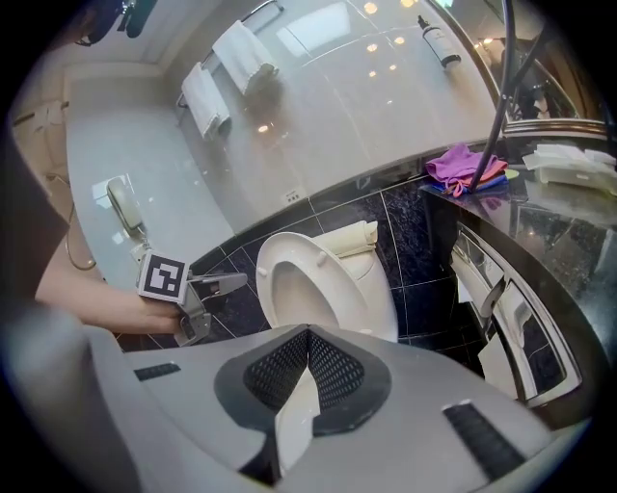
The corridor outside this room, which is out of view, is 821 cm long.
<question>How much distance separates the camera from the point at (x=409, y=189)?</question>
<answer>37.1 cm.</answer>
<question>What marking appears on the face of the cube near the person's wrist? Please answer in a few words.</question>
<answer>A black-and-white square fiducial pattern</answer>
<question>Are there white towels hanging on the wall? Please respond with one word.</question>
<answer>Yes</answer>
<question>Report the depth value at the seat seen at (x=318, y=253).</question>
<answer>34.7 cm.</answer>
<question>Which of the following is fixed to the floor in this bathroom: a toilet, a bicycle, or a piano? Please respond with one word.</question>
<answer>Toilet</answer>
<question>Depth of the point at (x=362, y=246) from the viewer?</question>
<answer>41.4 cm.</answer>
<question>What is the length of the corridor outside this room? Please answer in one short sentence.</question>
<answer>The corridor is 821 cm long.</answer>
